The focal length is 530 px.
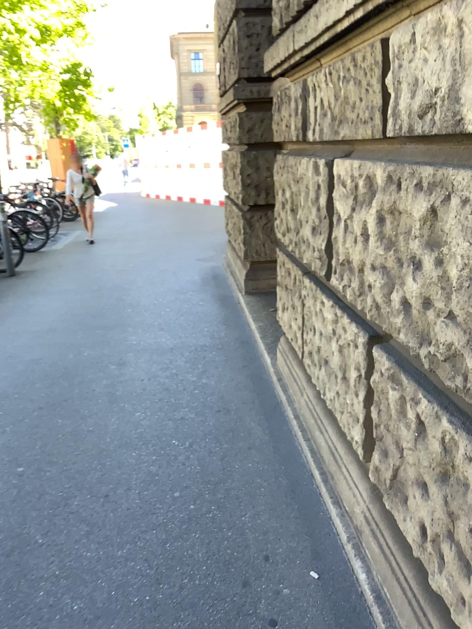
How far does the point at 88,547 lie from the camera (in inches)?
77.0

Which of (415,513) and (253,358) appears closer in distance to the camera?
(415,513)

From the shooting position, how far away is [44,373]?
3.59 metres

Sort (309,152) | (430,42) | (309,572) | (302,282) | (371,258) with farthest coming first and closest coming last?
(302,282) > (309,152) > (309,572) > (371,258) > (430,42)

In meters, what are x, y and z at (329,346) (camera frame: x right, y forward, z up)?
(0.35, 2.02, -0.13)

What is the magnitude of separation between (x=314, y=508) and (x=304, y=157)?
55.9 inches

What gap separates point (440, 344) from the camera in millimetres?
1114

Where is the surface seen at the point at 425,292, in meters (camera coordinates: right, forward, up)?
(0.42, 1.18, 0.05)

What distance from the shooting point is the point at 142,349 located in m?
3.89

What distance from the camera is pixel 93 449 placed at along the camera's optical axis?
2.60 metres

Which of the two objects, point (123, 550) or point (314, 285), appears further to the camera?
point (314, 285)

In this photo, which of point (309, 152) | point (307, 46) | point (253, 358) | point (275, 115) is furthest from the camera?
point (253, 358)

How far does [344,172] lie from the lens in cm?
170

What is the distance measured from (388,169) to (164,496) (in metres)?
1.59

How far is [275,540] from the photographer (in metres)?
1.92

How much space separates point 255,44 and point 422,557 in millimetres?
3875

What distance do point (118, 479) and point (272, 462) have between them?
69 cm

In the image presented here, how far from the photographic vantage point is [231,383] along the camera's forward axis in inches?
127

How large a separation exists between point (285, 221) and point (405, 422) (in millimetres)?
1509

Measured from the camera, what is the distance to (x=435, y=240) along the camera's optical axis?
1111 millimetres

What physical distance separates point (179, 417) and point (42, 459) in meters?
0.71

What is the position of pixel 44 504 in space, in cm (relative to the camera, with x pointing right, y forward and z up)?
(-81, 222, -80)

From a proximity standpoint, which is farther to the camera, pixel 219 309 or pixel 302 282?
pixel 219 309
